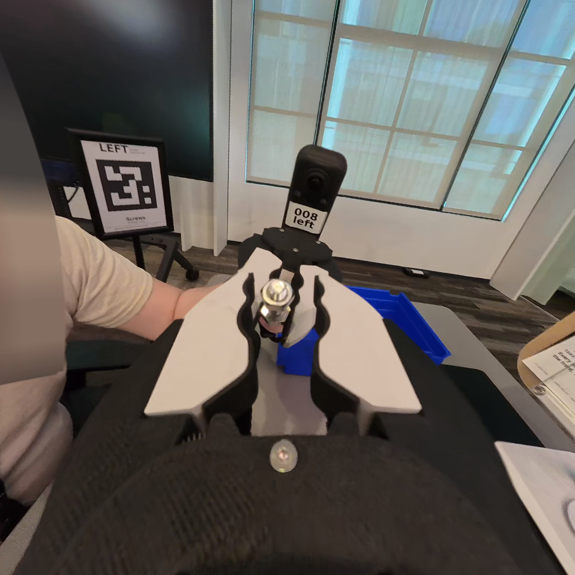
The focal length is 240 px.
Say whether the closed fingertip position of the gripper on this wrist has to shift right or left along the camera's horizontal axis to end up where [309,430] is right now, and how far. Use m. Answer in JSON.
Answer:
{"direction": "right", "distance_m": 0.035}

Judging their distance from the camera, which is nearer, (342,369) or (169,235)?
(342,369)

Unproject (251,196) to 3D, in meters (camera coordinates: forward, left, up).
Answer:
(2.759, 0.416, 1.036)

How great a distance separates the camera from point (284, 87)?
7.676 feet

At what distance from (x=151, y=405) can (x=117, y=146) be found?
917 mm

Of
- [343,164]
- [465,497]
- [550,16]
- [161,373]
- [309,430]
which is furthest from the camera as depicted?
[550,16]

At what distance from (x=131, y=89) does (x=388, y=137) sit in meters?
2.301

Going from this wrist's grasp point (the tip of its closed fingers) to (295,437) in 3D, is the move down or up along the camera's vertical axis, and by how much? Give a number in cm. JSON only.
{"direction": "down", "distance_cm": 3.9}

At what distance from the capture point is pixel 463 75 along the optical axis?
2.217m

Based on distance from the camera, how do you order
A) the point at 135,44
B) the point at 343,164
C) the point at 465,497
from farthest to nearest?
the point at 135,44
the point at 343,164
the point at 465,497

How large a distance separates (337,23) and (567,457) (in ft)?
10.174

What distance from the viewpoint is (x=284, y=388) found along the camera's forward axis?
16.93 inches

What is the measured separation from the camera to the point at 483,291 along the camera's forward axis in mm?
2816

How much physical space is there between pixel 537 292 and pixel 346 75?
10.219 feet

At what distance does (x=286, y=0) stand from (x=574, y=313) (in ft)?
10.008

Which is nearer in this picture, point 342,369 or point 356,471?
point 356,471

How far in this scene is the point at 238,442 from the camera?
0.053 metres

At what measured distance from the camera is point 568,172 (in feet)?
7.632

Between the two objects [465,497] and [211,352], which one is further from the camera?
[211,352]

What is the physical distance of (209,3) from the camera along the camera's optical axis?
100.1 centimetres

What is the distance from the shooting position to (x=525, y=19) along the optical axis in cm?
202.4

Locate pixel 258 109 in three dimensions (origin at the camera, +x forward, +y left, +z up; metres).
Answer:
(2.432, 0.294, 1.795)

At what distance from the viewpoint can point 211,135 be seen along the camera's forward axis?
1.225 m

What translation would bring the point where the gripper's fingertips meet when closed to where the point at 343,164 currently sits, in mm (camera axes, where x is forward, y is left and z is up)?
(57, -49, 97)

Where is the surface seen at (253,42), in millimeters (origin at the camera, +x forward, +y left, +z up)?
(2197, 307, 2232)

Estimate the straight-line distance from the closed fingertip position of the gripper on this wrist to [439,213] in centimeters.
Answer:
318.3

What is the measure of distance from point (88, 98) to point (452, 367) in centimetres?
184.9
